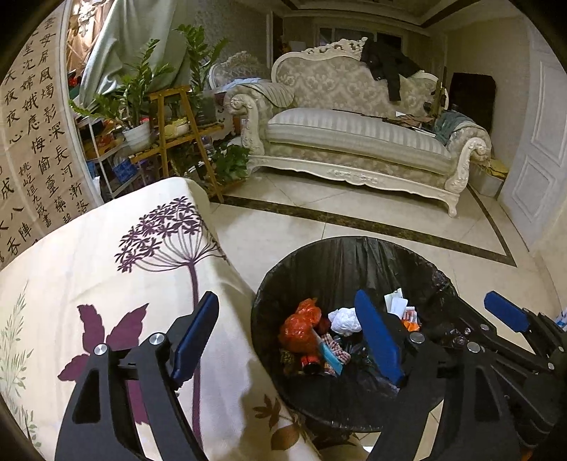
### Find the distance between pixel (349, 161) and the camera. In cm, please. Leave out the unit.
131.0

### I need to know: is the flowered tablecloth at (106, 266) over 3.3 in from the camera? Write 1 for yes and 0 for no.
1

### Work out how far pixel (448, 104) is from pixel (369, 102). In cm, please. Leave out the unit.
78.2

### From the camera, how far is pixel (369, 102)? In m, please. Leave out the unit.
1.465

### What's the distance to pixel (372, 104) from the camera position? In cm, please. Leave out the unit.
146.5

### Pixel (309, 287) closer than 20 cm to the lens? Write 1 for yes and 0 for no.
0

